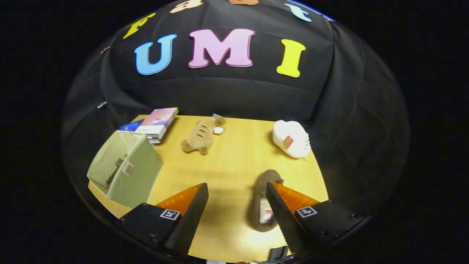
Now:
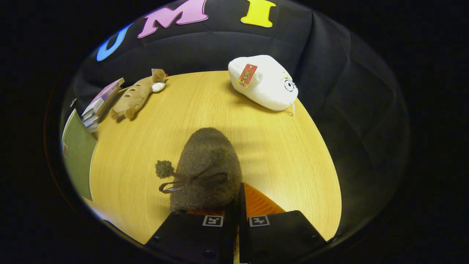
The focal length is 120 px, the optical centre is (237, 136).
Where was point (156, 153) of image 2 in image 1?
[232, 179]
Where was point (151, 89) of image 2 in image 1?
[214, 131]
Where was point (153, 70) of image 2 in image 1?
[215, 115]
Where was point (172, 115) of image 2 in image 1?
[237, 156]
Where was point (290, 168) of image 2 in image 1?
[302, 189]
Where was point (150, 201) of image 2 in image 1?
[229, 206]
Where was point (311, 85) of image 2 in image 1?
[322, 128]
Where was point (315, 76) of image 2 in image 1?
[326, 123]
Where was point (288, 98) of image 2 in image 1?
[305, 153]
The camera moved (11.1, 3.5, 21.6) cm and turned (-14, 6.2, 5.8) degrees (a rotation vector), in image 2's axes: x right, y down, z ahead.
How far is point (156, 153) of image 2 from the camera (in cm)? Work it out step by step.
Match in image 1: (232, 179)
Lens distortion: too large to triangulate
Depth by eye ≈ 19.3 cm
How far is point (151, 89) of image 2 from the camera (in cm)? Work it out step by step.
Match in image 1: (214, 131)
Lens distortion: too large to triangulate
Depth by eye ≈ 30.3 cm
